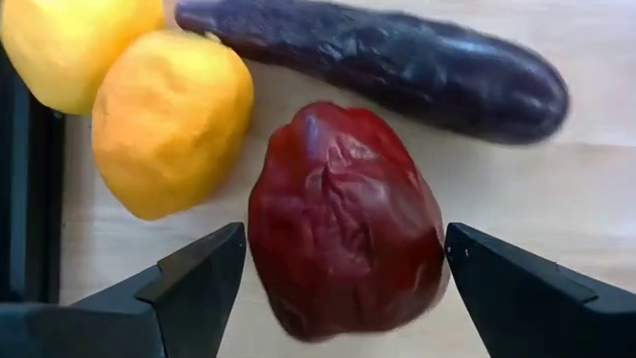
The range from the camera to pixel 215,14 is 14.6 cm.
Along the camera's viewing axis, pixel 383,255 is 9.8 cm out.
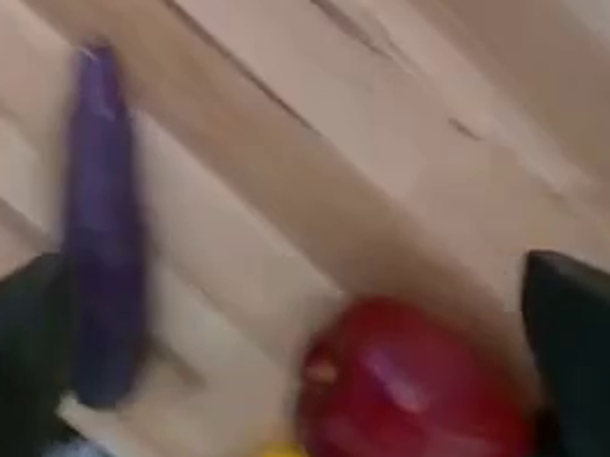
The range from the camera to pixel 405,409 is 26.8 cm.
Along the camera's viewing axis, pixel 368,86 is 25.0 cm out.
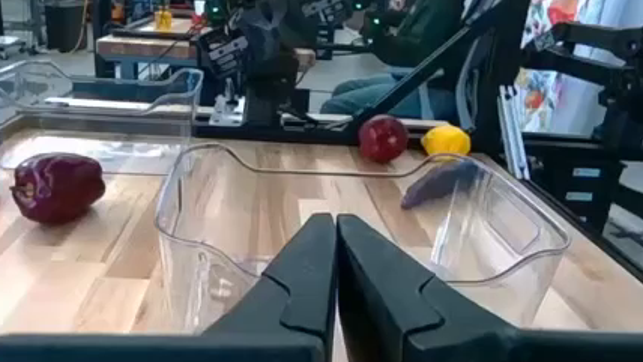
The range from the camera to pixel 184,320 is 34.7 cm.
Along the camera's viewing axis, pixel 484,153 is 80.1 cm out.
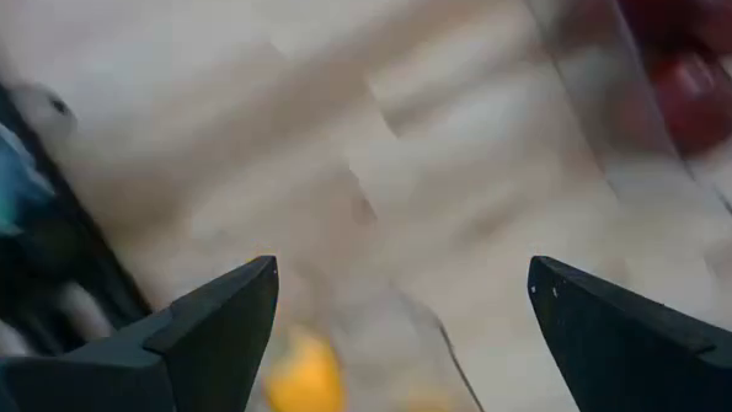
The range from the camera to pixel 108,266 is 28.2 cm.
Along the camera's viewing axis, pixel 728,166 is 34.5 cm out.
